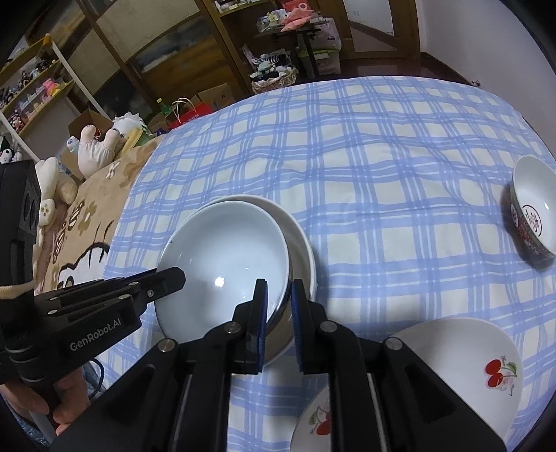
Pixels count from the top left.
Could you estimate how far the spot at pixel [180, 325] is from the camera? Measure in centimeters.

The distance between the lens and the spot at pixel [180, 325] is 14.7 cm.

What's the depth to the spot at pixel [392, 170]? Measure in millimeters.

The estimated depth of the spot at pixel [392, 170] from the camera is 194 mm.

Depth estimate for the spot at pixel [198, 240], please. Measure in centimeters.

The distance between the lens and the spot at pixel [198, 240] is 17.2 cm.

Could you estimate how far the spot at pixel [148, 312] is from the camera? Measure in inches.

Seen from the camera, the spot at pixel [148, 312] lies at a depth of 8.6 in.

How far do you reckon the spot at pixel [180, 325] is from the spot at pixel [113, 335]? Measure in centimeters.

Measured in 3D, the distance from the spot at pixel [180, 325] to the spot at pixel [113, 335] is 8.5 cm.

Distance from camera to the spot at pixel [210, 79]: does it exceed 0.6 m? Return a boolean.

True

